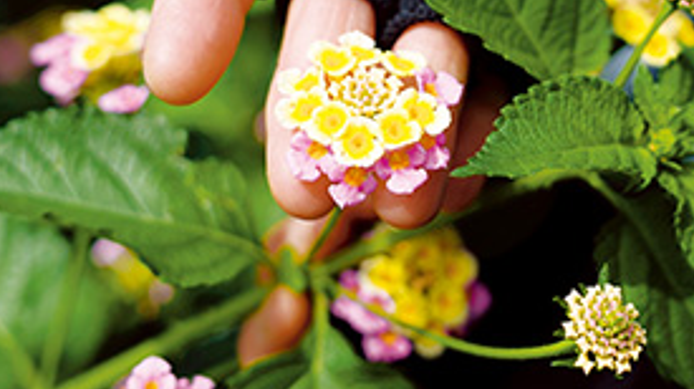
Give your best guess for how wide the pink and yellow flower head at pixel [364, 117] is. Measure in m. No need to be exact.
0.03
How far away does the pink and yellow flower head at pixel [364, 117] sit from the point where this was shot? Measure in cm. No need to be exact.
26
